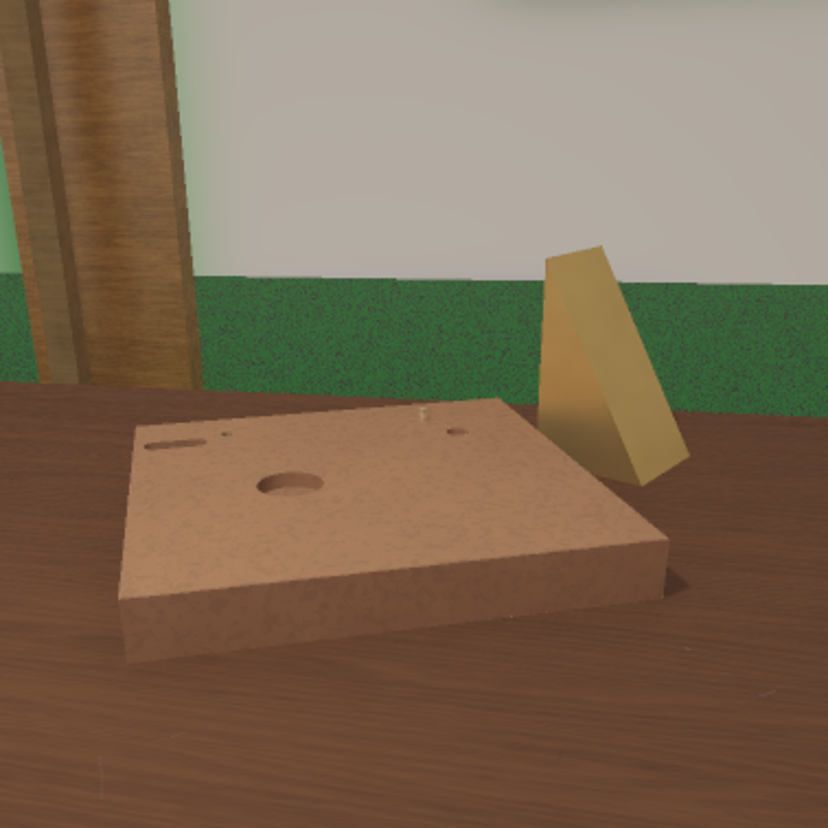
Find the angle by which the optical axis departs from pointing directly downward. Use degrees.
73°
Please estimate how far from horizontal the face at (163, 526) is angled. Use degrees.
0°
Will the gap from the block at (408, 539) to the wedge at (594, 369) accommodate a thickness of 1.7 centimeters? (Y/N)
N
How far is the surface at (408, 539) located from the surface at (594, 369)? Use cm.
18.0 centimeters
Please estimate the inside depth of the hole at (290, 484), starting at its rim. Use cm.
0.8 centimeters
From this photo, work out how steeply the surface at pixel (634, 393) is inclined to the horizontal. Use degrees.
60°
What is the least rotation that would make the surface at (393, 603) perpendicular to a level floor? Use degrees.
0°
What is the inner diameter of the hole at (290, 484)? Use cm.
3.1 centimeters
